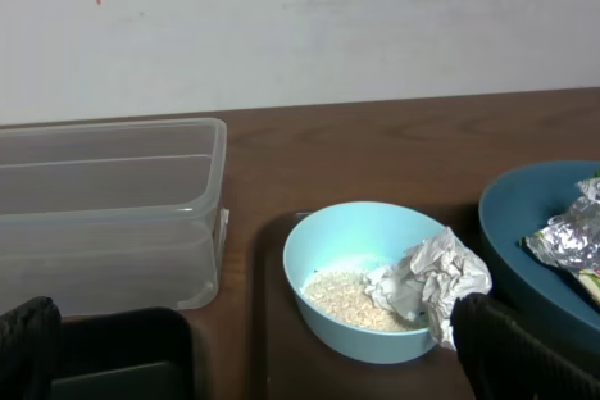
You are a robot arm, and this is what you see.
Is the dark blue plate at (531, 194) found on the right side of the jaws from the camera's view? Yes.
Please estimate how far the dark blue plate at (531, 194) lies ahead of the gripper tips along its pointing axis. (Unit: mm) 240 mm.
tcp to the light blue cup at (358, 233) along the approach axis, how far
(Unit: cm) 20.6 cm.
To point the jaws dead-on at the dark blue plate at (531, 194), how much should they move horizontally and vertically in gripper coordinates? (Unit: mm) Right by 239 mm; down by 102 mm.
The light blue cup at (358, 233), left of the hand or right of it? Right.
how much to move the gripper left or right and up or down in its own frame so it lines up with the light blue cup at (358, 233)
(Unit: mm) Right by 84 mm; down by 120 mm.
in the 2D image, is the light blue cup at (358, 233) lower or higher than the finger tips Higher.
